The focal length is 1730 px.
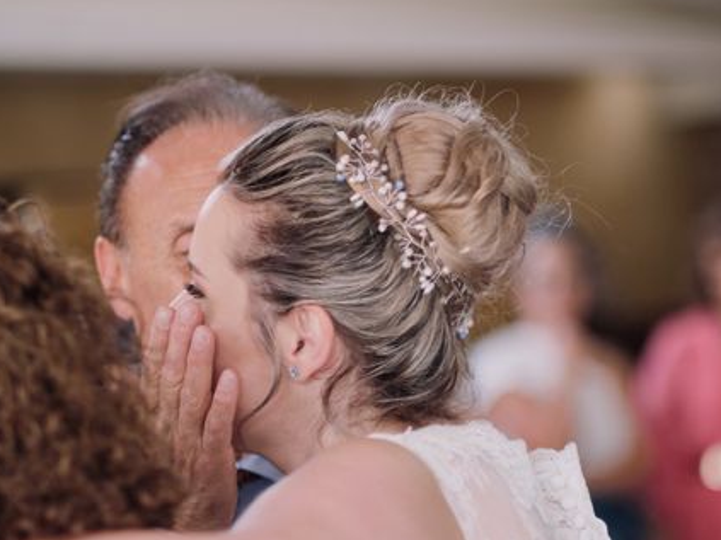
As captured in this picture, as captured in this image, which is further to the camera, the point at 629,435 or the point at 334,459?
the point at 629,435

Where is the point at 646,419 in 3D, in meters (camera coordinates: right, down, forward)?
(0.86, 0.45, 5.18)

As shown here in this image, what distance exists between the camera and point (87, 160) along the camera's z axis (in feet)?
21.2

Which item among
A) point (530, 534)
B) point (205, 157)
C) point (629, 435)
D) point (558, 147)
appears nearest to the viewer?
point (530, 534)

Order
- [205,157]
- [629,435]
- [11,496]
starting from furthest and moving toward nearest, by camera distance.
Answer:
[629,435] → [205,157] → [11,496]

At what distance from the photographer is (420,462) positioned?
4.14ft

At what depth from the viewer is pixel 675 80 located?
8467 mm

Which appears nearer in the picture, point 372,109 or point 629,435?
point 372,109

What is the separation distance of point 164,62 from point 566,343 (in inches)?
76.2

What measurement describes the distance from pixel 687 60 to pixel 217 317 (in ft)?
21.3

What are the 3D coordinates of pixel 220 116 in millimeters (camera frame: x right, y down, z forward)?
(-152, -167, 1896)

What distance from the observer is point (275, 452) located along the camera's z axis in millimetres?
1466

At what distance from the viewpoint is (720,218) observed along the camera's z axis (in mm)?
4924

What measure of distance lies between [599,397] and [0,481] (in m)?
3.90

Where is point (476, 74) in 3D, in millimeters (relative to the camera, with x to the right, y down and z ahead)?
(477, -807, 7135)

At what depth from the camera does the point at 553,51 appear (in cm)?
720

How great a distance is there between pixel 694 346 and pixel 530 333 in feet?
1.67

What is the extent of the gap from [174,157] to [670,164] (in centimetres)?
682

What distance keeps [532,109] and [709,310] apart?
9.05 feet

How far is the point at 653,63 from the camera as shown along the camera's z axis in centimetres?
759

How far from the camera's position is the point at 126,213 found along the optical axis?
1888 millimetres

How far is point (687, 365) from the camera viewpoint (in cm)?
509
